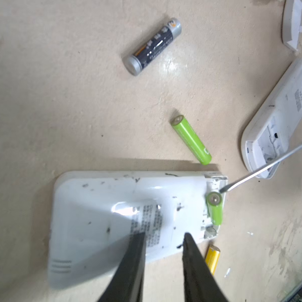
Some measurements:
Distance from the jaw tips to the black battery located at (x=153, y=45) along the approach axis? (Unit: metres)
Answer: Approximately 0.049 m
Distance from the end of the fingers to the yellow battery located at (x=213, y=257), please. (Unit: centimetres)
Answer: Approximately 8.8 cm
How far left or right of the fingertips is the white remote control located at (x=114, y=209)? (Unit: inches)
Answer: Left 1.0 in
